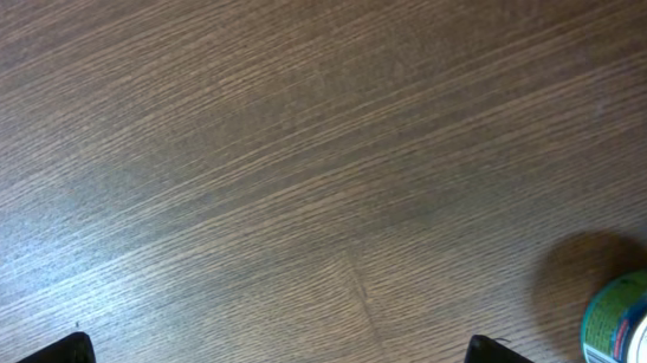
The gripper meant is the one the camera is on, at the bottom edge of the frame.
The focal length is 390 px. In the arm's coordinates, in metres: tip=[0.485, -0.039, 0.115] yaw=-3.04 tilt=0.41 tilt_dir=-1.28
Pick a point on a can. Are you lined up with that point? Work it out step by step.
Can: at (620, 332)
Spot straight below the gripper: (297, 267)
Offset right in the picture ~ 0.150 m
Offset up in the picture ~ -0.022 m
Picture right, in the arm's axes = (cos(yaw), sin(yaw)) = (cos(-3.04), sin(-3.04)) = (-0.995, -0.101)
Picture up, in the arm's axes = (-sin(yaw), cos(yaw)) = (0.101, -0.995)
Move = offset right * picture right + offset up * picture up = 0.150 * (-0.995, -0.101) + (-0.022) * (0.101, -0.995) = (-0.151, 0.007) m
New position = tip + move = (0.485, -0.039) + (-0.151, 0.007) = (0.334, -0.032) m
Length of the move = sqrt((-0.151)**2 + 0.007**2) = 0.151 m
Lined up (within 0.02 m)? 0.151 >= 0.02, so no
